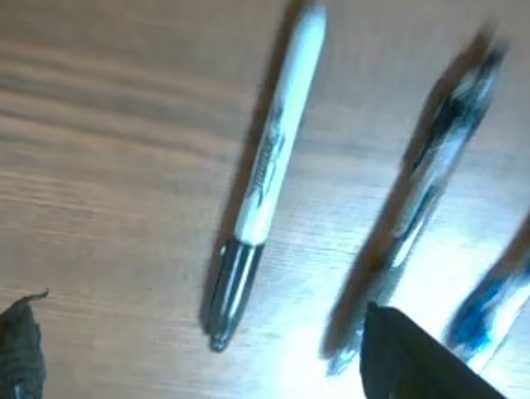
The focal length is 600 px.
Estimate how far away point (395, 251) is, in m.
0.233
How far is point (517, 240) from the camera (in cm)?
23.7
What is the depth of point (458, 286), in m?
0.242
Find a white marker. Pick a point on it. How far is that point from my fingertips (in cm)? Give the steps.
Where the fingertips would meet: at (204, 335), depth: about 9.5 cm
White marker: at (291, 91), depth: about 20.8 cm
Forward = object depth - fingertip depth = 20.8 - 9.5 = 11.3 cm
Right of the fingertips: about 3.0 cm
Down from the fingertips: about -4.3 cm
Total distance = sqrt(forward^2 + right^2 + down^2) = sqrt(11.3^2 + 3.0^2 + (-4.3)^2) = 12.5 cm
